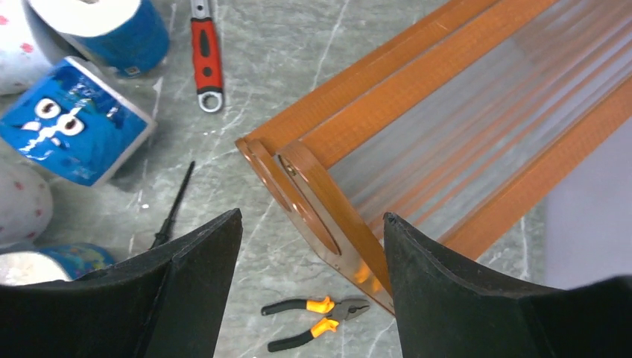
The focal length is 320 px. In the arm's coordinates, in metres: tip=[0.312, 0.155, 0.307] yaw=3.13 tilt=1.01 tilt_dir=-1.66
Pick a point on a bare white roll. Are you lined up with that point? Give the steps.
Bare white roll: pixel (33, 48)
Spot straight below the gripper: (290, 221)
Error right in the picture: about -0.272 m
Error up in the picture: about 0.176 m
Picture right, in the arm's axes = (cos(yaw), sin(yaw)) = (cos(3.13), sin(3.13)) = (-1.000, 0.012)
Picture up, in the arm's axes = (-sin(yaw), cos(yaw)) = (-0.012, -1.000)
Move = error right * picture right + error up * picture up = -0.272 * (-1.000, 0.012) + 0.176 * (-0.012, -1.000) = (0.270, -0.179) m
Target = tip + move = (0.312, 0.155) + (0.270, -0.179) = (0.582, -0.024) m
Distance to move = sqrt(0.270^2 + (-0.179)^2) = 0.324 m
Lined up (within 0.02 m)? 0.324 >= 0.02, so no
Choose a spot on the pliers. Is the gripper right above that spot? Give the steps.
Pliers: pixel (340, 311)
Spot straight below the gripper: (290, 221)
Error right in the picture: about 0.068 m
Error up in the picture: about -0.119 m
Picture right, in the arm's axes = (cos(yaw), sin(yaw)) = (cos(3.13), sin(3.13)) = (-1.000, 0.012)
Picture up, in the arm's axes = (-sin(yaw), cos(yaw)) = (-0.012, -1.000)
Move = error right * picture right + error up * picture up = 0.068 * (-1.000, 0.012) + (-0.119) * (-0.012, -1.000) = (-0.067, 0.120) m
Target = tip + move = (0.312, 0.155) + (-0.067, 0.120) = (0.245, 0.275) m
Distance to move = sqrt((-0.067)^2 + 0.120^2) = 0.137 m
Lined up (within 0.02 m)? 0.137 >= 0.02, so no
